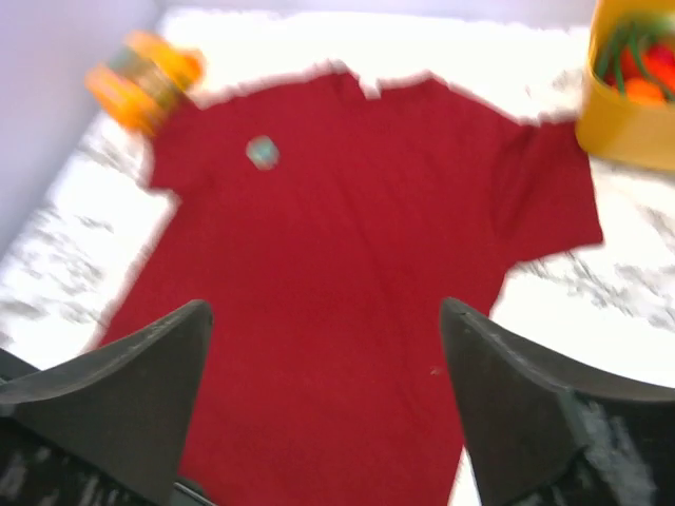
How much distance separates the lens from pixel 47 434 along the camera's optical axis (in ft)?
0.221

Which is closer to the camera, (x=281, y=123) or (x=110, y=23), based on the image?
(x=281, y=123)

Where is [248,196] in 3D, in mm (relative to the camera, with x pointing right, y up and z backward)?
(-133, 85, -600)

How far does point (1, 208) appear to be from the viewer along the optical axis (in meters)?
0.685

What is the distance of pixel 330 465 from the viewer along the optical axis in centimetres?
43.1

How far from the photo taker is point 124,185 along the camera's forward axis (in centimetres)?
68.3

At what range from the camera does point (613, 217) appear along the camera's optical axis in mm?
458

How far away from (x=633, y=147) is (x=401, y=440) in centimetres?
40.6

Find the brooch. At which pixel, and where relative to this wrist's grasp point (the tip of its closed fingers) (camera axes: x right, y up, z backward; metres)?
[262, 152], offset (-0.113, 0.176, -0.478)

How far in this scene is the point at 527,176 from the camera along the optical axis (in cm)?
50.2

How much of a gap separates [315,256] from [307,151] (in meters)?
0.172

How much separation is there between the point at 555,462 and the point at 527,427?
0.035 feet

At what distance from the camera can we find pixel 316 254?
21.02 inches

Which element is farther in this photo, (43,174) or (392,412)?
(43,174)

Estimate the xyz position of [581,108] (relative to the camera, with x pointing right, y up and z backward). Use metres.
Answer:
(0.278, 0.170, -0.472)

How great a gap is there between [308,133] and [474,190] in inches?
10.26

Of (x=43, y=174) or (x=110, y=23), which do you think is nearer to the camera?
(x=43, y=174)

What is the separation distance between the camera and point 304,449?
0.444m
